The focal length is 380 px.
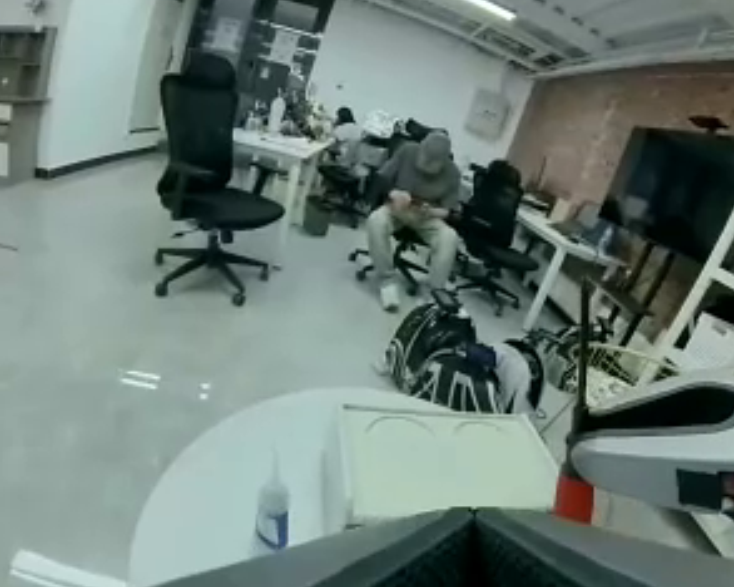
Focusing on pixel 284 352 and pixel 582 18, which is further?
pixel 582 18

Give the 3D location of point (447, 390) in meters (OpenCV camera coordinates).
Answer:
(0.249, 0.309, 1.162)

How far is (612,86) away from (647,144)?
5.180ft

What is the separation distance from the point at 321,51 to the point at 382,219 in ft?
11.260

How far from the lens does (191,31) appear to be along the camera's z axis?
4269mm

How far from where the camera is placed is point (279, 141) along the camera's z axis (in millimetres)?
2382

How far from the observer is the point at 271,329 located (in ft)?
5.796

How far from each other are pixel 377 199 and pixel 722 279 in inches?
78.74

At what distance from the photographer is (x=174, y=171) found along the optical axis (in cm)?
162.2

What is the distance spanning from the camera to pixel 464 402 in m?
1.140

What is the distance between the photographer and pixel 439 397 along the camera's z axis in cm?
118.1

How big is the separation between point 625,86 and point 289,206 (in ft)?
9.949

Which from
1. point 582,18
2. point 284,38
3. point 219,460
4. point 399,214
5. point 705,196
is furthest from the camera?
point 284,38

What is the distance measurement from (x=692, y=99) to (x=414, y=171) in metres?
2.084

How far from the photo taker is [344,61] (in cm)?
440.5

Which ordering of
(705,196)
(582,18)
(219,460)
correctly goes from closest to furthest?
(219,460)
(705,196)
(582,18)

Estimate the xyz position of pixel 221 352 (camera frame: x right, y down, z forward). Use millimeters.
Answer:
(-594, 231, 1540)

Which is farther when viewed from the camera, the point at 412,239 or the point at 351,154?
the point at 351,154

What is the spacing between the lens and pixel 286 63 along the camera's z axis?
4466 mm

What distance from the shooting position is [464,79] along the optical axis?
428.8 centimetres

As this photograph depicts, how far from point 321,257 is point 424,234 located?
810 millimetres

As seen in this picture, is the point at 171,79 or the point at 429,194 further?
the point at 429,194

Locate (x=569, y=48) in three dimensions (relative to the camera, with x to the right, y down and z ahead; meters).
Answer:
(2.066, -2.765, 3.388)
